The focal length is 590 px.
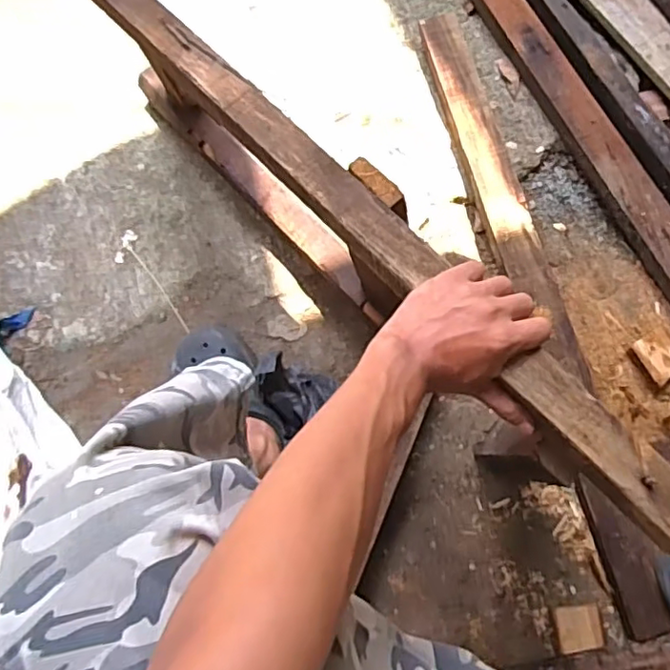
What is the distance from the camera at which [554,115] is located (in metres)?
0.861

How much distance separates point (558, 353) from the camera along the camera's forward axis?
0.776m

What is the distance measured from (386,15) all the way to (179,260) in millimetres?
534

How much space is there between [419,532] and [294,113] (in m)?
0.639

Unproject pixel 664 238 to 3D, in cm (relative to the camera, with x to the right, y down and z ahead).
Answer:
(46.4, -13.5, 78.5)

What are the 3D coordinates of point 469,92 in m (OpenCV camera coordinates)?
(0.206, -0.371, 0.854)

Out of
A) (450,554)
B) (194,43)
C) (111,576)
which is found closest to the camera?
(111,576)

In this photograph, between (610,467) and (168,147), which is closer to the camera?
(610,467)

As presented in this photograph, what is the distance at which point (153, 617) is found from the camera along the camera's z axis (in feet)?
0.987

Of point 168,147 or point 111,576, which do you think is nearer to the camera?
point 111,576

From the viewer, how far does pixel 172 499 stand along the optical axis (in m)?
0.324

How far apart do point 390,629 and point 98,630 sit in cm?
22.1

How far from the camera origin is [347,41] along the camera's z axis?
37.32 inches

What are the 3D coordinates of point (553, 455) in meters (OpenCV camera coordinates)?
(0.182, 0.097, 0.494)

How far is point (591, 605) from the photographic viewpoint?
75.0cm

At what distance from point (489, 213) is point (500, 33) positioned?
0.323 m

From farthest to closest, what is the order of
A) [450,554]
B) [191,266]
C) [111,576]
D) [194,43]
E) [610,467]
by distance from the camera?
1. [191,266]
2. [450,554]
3. [194,43]
4. [610,467]
5. [111,576]

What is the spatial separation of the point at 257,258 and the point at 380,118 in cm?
29.5

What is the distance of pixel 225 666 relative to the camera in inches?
9.59

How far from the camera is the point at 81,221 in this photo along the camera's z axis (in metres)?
0.936

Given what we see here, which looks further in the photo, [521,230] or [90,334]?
[90,334]

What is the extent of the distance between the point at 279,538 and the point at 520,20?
0.886 metres

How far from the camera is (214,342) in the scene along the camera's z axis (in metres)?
0.809
